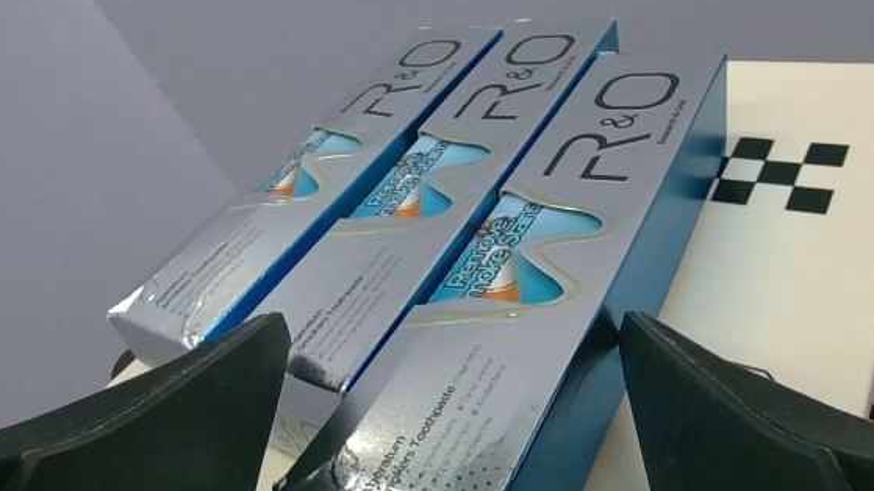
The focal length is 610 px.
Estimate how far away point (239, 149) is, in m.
0.57
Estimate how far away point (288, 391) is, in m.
0.15
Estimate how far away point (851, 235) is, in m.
0.18
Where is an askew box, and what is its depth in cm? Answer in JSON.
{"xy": [244, 249], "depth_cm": 19.0}
